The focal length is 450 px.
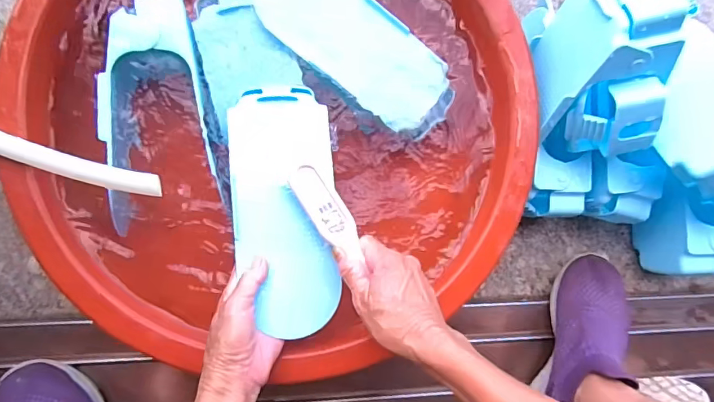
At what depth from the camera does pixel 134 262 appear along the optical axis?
0.461 meters

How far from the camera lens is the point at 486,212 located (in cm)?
48.9

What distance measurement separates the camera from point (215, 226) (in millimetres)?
475

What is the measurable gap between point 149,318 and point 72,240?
0.111 metres

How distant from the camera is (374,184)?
0.489m

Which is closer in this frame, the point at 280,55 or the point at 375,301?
the point at 375,301

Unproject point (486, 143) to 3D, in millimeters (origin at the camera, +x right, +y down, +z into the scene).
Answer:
(145, -64, 499)

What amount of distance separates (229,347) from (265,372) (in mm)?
46

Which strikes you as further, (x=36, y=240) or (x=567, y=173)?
(x=567, y=173)

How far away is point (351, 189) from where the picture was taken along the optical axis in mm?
484

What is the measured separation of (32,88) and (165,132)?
13.2 cm

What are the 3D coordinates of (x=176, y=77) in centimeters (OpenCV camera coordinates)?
(-19.2, -13.1, 47.5)

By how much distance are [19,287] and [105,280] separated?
191 millimetres

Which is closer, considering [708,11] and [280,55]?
[280,55]

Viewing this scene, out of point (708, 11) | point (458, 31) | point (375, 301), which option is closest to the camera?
point (375, 301)

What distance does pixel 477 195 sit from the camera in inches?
19.57

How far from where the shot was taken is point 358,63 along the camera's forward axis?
50.5 cm

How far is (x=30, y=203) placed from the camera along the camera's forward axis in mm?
436

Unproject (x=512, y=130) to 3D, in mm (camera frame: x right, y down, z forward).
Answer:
(165, -74, 474)

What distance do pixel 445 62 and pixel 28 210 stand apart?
1.512 ft

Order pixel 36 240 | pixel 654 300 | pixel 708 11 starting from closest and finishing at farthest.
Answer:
1. pixel 36 240
2. pixel 654 300
3. pixel 708 11

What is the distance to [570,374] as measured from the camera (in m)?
0.515

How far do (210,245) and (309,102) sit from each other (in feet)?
0.597
